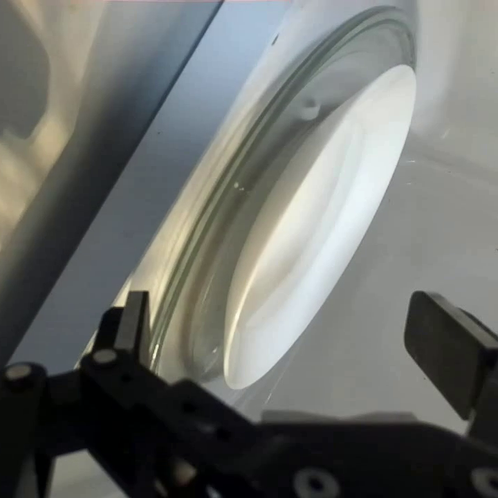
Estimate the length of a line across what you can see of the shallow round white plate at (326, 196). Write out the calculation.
True span: about 16.3 cm
Opposite edges: (224, 377), (401, 65)
Apparent span = sqrt((401 - 224)^2 + (377 - 65)^2) = 359 px
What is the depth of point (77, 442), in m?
0.11
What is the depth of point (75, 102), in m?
0.17
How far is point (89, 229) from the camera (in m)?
0.18
